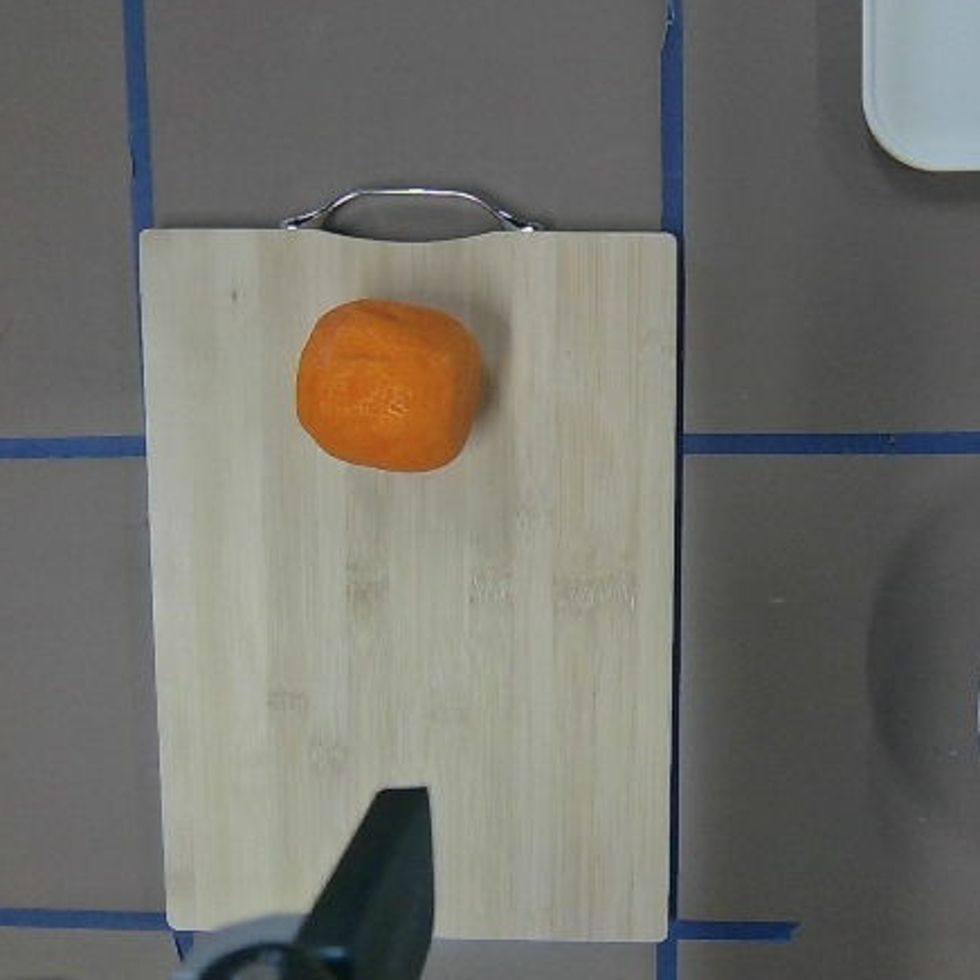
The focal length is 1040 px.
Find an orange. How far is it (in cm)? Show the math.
Position in the image: (392, 383)
Edges: (297, 370), (481, 401)
Size in pixels = √((481 - 297)² + (401 - 370)²) = 187 px
Physical size ≈ 7.6 cm
Depth = focal length × physical size / size in pixels = 1040 × 7.6 / 187 = 42.3 cm
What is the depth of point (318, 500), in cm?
48.5
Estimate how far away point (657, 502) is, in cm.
48.2
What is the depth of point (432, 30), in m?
0.468
